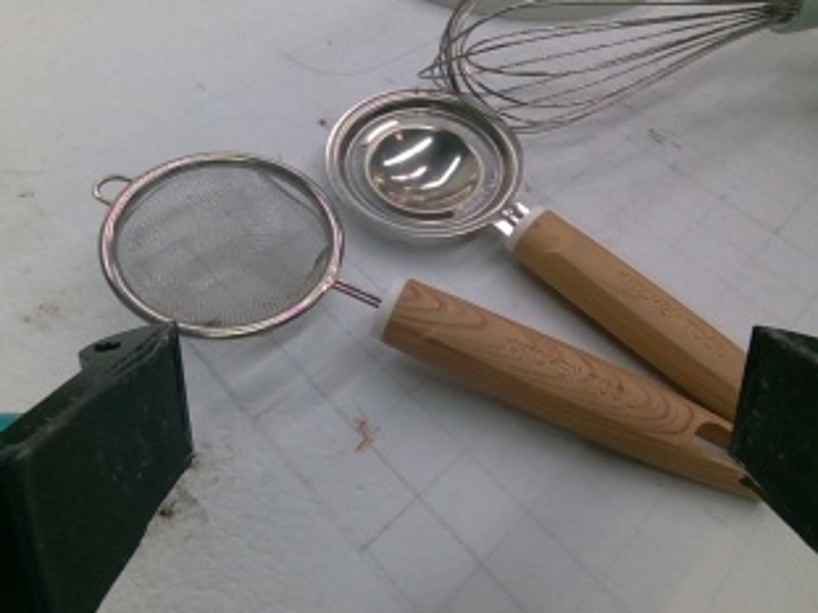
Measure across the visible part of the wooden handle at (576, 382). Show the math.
True size: about 2.2 cm
Edge pixels: (557, 425), (588, 356)
Size in the image = sqrt((588 - 557)^2 + (425 - 356)^2) = 76 px
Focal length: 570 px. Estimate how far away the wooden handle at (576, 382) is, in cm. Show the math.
Distance = focal length * true size / size in the image = 570 * 2.2 / 76 = 16.5 cm
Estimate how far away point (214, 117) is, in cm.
23.5
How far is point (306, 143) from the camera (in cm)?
23.1
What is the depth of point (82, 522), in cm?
6.4
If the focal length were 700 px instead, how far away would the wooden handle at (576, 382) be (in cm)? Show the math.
Distance = focal length * true size / size in the image = 700 * 2.2 / 76 = 20.3 cm
